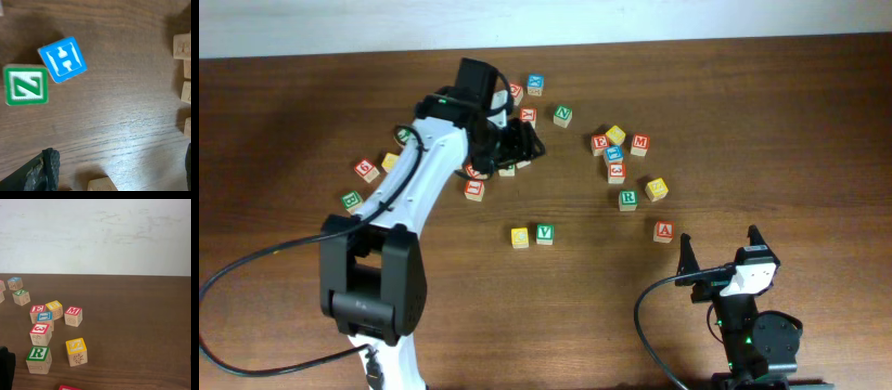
Q: Depth reading at the table at (127, 116) in m? Format: JSON
A: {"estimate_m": 0.220}
Q: How far into the scene is the spot at pixel (147, 103), counting from the camera in m? Format: JSON
A: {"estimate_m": 0.227}
Q: How far does the table at (127, 116) sit from the spot at pixel (60, 37) in m? Format: JSON
A: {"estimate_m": 0.122}
Q: Give the 3D distance separating the spot at pixel (10, 45) and the spot at pixel (153, 179). (in m) Format: JSON
A: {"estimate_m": 0.267}
Q: Compute the depth difference, the spot at pixel (153, 179) minus the spot at pixel (13, 142). (in m) Format: JSON
A: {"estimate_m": 0.088}
Q: The spot at pixel (60, 37) and the spot at pixel (168, 148): which of them is farther from the lens? Format: JSON
A: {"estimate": "spot at pixel (168, 148)"}
